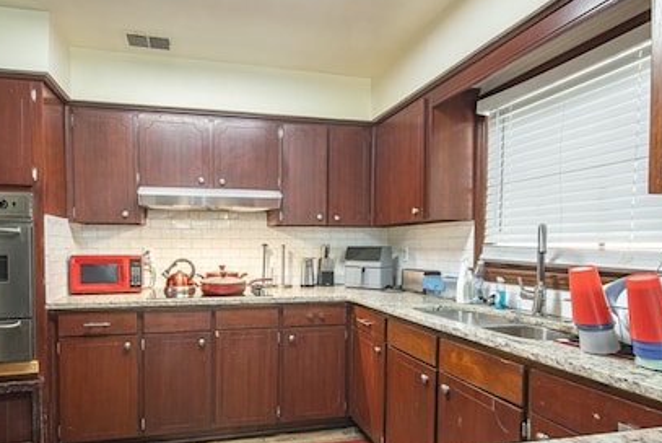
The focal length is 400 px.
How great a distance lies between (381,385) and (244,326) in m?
0.93

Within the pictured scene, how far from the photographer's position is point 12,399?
6.37 ft

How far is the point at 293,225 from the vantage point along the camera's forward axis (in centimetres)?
313

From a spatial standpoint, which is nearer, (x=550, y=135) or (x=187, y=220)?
(x=550, y=135)

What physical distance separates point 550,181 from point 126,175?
2610mm

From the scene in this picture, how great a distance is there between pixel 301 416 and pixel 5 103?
2.66m

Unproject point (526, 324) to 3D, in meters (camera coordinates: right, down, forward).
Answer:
(0.89, 0.50, 2.00)

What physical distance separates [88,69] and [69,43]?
189 mm

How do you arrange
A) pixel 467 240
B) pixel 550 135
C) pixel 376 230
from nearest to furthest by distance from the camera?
pixel 550 135, pixel 467 240, pixel 376 230

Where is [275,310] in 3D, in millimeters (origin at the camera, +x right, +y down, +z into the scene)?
(-392, 607, 2604)

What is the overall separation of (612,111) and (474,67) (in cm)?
67

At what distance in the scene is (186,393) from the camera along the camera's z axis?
2354mm

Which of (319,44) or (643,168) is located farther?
(319,44)

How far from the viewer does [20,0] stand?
208 cm

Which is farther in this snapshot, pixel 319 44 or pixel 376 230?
pixel 376 230

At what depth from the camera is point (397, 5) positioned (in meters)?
2.47

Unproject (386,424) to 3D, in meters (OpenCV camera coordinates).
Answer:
(0.30, 1.20, 2.31)

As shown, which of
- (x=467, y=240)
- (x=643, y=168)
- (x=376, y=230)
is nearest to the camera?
(x=643, y=168)

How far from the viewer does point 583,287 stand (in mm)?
1441

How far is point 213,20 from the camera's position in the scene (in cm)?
244

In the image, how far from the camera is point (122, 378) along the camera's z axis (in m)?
2.22

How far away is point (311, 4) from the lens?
2368mm

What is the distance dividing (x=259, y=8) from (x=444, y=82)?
118cm
